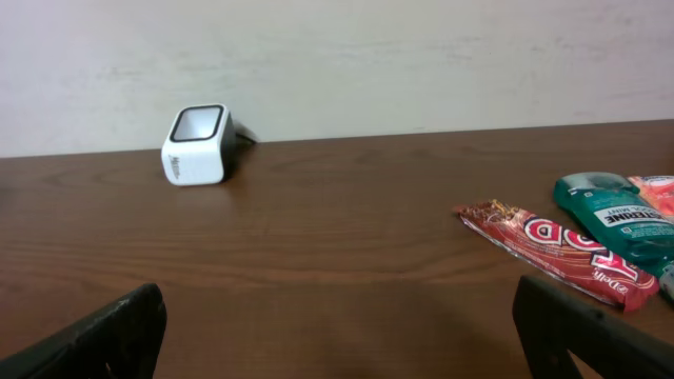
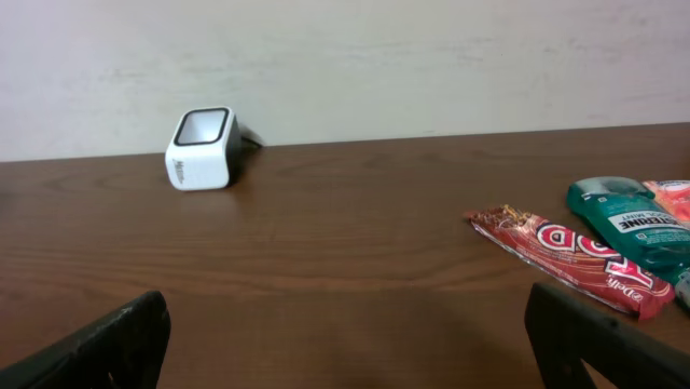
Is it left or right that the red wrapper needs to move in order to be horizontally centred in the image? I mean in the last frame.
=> left
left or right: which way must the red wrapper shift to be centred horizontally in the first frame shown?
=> left
